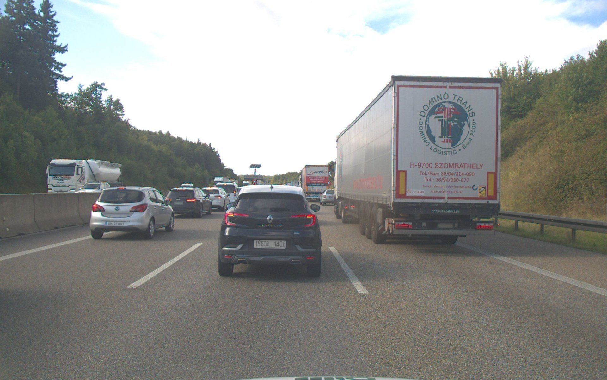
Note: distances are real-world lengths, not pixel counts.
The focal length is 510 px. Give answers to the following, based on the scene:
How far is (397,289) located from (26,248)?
927 centimetres

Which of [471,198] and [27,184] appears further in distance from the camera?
[27,184]

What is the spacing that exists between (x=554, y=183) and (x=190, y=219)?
16935mm

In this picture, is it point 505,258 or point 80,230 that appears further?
point 80,230

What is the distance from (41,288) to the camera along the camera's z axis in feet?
25.1

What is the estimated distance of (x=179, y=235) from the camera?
16.3m

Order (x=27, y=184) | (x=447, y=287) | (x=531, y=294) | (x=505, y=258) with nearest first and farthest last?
(x=531, y=294) → (x=447, y=287) → (x=505, y=258) → (x=27, y=184)

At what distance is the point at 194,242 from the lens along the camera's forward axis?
14250 millimetres

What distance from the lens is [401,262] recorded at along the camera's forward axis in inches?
443

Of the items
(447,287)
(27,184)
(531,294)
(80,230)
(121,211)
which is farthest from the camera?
(27,184)

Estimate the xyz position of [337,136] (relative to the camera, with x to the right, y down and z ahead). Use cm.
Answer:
(141, -235, 2496)

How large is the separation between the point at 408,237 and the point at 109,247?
886 cm

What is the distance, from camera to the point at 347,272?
9.38 metres

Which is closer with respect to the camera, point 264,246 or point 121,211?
point 264,246

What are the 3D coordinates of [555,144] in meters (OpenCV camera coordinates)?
(15.47, -2.55, 32.00)

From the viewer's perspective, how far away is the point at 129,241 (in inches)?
567

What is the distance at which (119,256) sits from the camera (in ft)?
36.7

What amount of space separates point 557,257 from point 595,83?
3609cm

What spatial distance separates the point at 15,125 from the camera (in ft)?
208

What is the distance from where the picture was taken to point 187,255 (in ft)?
37.7

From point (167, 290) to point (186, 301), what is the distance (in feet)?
2.82

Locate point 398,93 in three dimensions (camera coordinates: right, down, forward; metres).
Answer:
(2.03, -1.99, 11.48)

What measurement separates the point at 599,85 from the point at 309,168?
2854 centimetres
